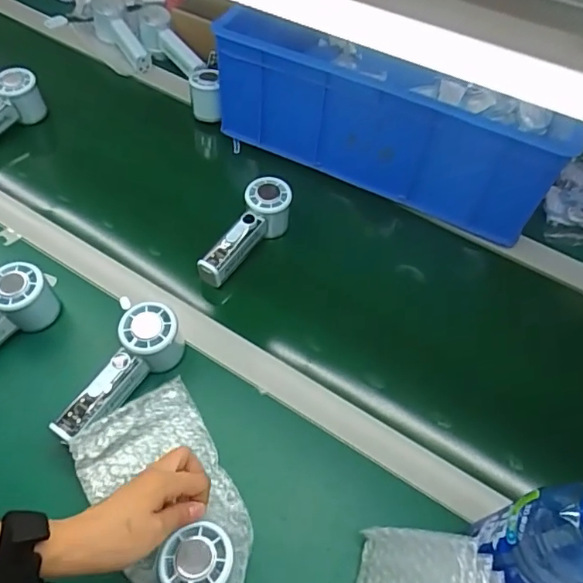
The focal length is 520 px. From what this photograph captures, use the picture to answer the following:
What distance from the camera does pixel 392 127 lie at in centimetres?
65.1

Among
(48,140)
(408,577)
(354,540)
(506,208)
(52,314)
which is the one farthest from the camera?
(48,140)

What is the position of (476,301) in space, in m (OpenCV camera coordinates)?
(0.240, 0.013, 0.667)

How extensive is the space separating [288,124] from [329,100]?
7.6 cm

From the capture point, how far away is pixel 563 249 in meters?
0.696

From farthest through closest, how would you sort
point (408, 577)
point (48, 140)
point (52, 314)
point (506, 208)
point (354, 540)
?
1. point (48, 140)
2. point (506, 208)
3. point (52, 314)
4. point (354, 540)
5. point (408, 577)

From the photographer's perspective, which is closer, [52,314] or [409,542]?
[409,542]

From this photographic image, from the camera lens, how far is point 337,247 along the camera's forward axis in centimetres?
67.0

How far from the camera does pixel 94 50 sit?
900mm

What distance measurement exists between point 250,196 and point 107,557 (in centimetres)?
42.1

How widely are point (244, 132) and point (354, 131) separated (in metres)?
0.175

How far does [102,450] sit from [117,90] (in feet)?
2.263

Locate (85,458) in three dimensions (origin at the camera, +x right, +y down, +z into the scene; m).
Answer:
(-0.186, 0.151, 0.466)

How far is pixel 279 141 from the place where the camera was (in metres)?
0.738

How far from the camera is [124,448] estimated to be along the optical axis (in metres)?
0.488

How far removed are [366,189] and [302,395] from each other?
12.10 inches

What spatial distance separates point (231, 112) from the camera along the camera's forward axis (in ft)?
2.489

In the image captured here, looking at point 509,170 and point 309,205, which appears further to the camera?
point 309,205

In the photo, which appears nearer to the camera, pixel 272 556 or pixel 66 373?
pixel 272 556

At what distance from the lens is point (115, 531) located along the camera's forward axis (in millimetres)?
362

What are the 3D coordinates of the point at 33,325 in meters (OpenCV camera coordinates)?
(-0.284, 0.038, 0.568)

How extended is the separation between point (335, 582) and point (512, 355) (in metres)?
0.382

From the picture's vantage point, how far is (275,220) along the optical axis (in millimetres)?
655
